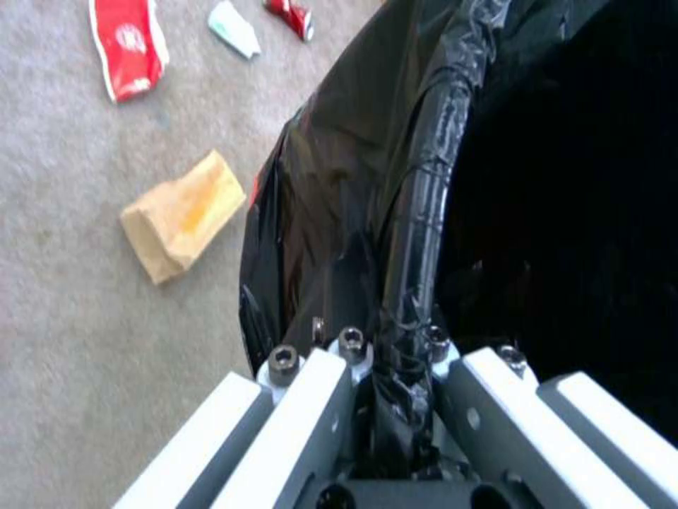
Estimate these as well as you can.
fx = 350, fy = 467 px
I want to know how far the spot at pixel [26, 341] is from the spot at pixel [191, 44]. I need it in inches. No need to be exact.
Roughly 18 in in a straight line.
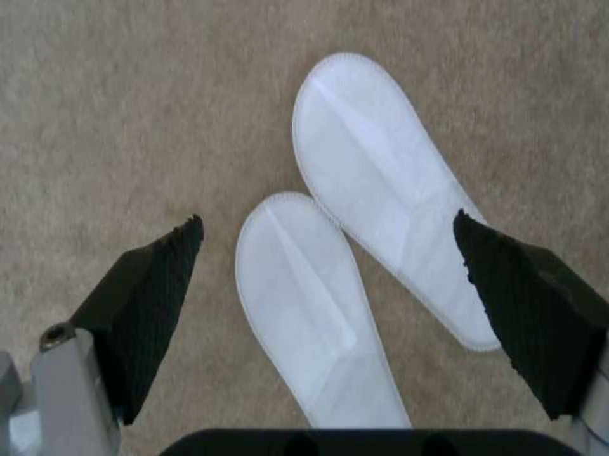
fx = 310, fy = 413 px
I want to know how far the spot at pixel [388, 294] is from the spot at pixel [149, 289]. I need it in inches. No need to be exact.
Roughly 11 in in a straight line.
